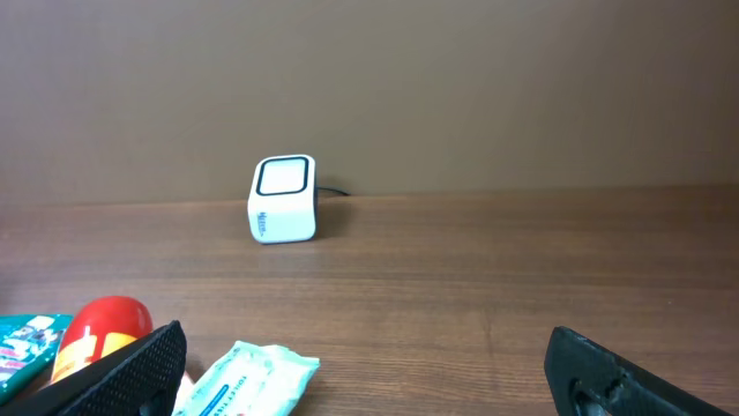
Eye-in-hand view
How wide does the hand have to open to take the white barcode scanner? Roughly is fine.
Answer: about 0.09 meters
